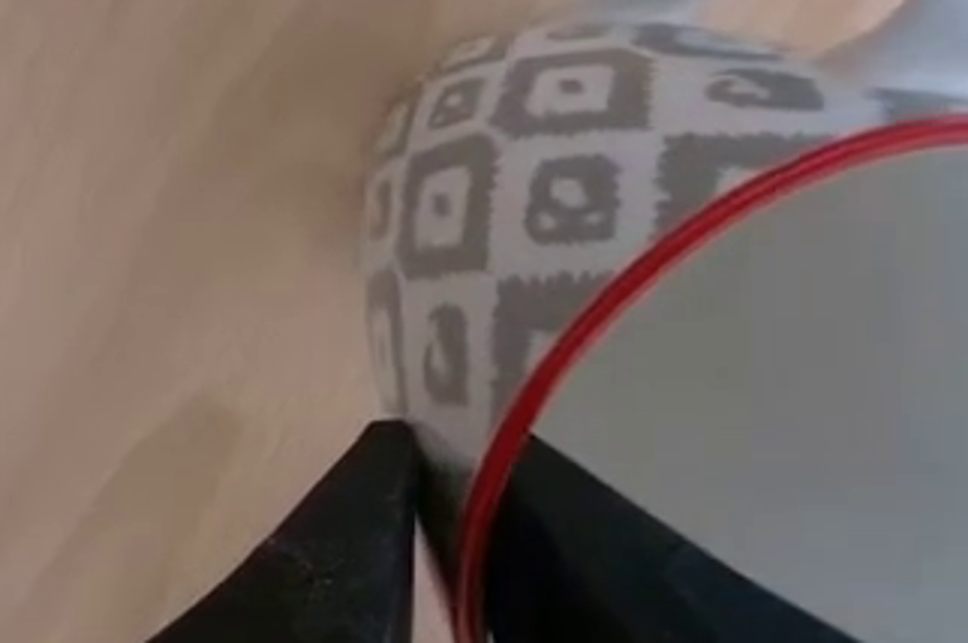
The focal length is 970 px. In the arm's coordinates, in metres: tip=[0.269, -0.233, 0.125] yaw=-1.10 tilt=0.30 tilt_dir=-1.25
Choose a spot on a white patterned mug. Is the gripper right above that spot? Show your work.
White patterned mug: pixel (930, 283)
Going straight down, the gripper lands at: (285, 206)
Offset right in the image: about 0.048 m
Offset up in the image: about 0.020 m, ignoring height (the point only appears below the landing spot because of the viewpoint)
Image right, in the arm's axes = (cos(yaw), sin(yaw)) = (cos(-1.10), sin(-1.10)) = (0.454, -0.891)
Image up, in the arm's axes = (-sin(yaw), cos(yaw)) = (0.891, 0.454)
Move = offset right * image right + offset up * image up = 0.048 * (0.454, -0.891) + 0.020 * (0.891, 0.454) = (0.040, -0.034) m
Target = tip + move = (0.269, -0.233) + (0.040, -0.034) = (0.309, -0.267) m
Distance to move = sqrt(0.040^2 + (-0.034)^2) = 0.052 m
Lined up (within 0.02 m)? 0.052 >= 0.02, so no
